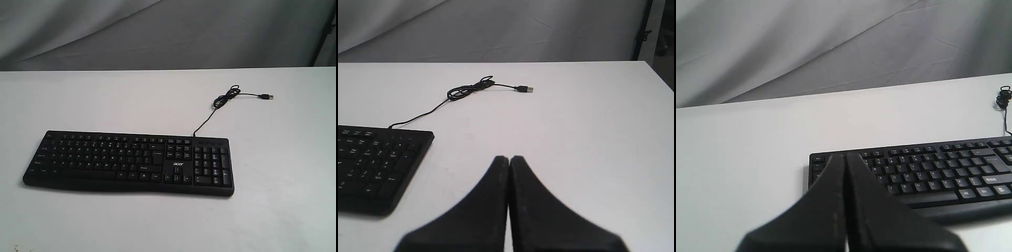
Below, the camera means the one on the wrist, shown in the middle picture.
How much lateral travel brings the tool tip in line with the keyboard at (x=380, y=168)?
left: 163 millimeters
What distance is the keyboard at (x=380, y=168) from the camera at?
342 millimeters
